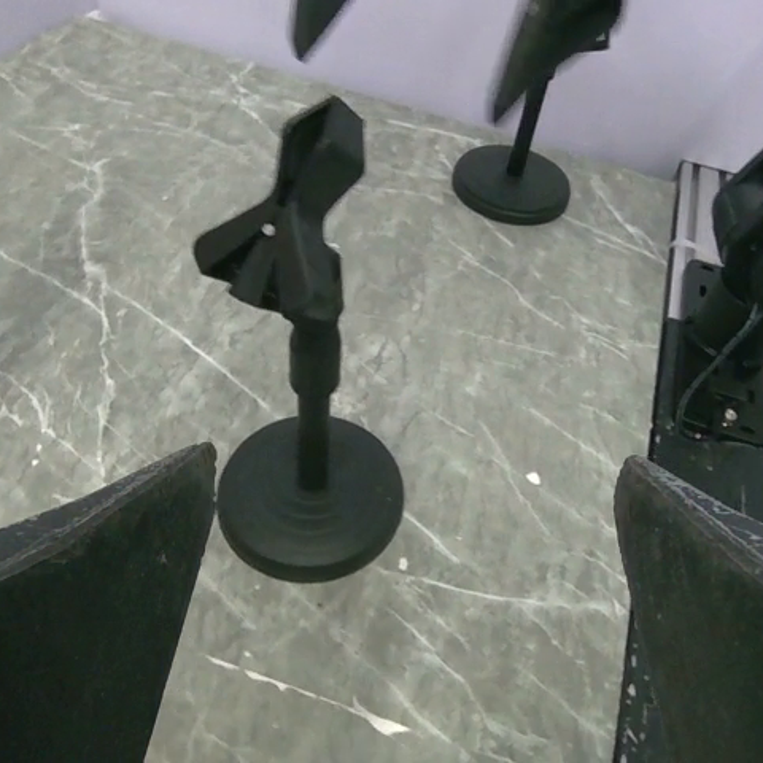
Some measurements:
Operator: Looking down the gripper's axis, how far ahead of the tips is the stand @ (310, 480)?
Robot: Looks like 124 mm.
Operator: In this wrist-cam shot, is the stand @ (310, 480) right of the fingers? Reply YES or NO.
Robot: NO.
